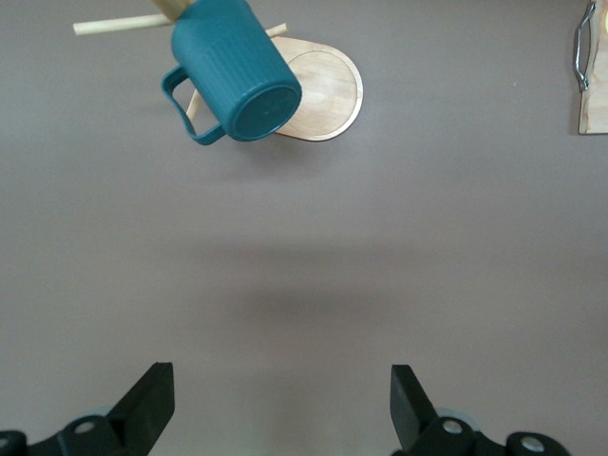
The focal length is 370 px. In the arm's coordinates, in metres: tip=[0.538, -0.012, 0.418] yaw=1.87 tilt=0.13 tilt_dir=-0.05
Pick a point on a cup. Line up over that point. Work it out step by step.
Cup: at (222, 47)
Spot straight below the gripper: (311, 216)
Error right in the image ≈ -0.060 m
Error up in the image ≈ 0.179 m
Image right, in the arm's axes = (cos(yaw), sin(yaw)) = (cos(1.87), sin(1.87)) = (-0.295, 0.956)
Image up, in the arm's axes = (-sin(yaw), cos(yaw)) = (-0.956, -0.295)
Move = error right · image right + error up · image up = -0.060 · (-0.295, 0.956) + 0.179 · (-0.956, -0.295) = (-0.153, -0.110) m
Target = tip + move = (0.538, -0.012) + (-0.153, -0.110) = (0.385, -0.122) m
Length of the move = √((-0.153)² + (-0.110)²) = 0.188 m
Lined up before the move (within 0.02 m)? 0.188 ≥ 0.02, so no
